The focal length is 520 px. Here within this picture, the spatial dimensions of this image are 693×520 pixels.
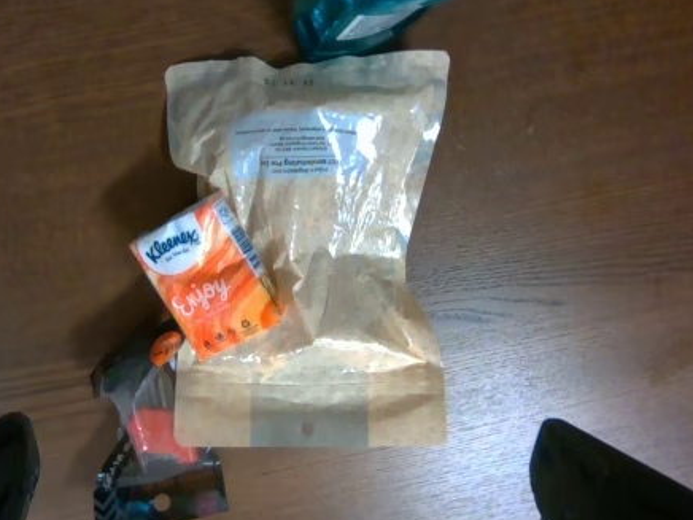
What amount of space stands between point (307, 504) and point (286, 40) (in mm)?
293

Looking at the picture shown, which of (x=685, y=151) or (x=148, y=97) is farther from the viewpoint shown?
(x=685, y=151)

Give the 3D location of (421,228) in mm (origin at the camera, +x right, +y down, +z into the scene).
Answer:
(45, -19, 322)

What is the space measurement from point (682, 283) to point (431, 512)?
22.8cm

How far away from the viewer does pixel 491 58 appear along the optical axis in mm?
311

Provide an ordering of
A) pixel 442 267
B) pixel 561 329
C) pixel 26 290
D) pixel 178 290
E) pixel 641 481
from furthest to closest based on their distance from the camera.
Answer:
1. pixel 561 329
2. pixel 442 267
3. pixel 26 290
4. pixel 178 290
5. pixel 641 481

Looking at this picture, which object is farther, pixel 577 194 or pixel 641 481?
pixel 577 194

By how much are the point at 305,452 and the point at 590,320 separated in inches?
8.12

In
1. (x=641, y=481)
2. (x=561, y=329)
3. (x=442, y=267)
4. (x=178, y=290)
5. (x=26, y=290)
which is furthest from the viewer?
(x=561, y=329)

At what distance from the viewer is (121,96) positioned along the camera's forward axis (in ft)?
0.883

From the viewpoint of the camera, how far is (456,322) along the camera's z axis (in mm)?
340

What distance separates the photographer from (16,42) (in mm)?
252

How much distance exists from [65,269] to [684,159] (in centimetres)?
38.6

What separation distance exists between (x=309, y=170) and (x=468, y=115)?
0.364 feet

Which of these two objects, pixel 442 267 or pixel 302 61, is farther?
pixel 442 267

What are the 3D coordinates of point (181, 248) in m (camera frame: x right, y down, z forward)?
(-0.083, -0.006, 0.252)

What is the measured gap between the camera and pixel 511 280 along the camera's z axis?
1.123ft

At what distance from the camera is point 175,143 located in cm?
27.0

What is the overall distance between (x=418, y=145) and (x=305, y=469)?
217 mm

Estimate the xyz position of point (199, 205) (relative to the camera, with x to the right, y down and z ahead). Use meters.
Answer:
(-0.074, -0.027, 0.253)

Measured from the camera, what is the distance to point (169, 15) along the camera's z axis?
0.874ft

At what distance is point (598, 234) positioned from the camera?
1.145ft

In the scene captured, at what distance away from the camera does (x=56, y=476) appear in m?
0.304
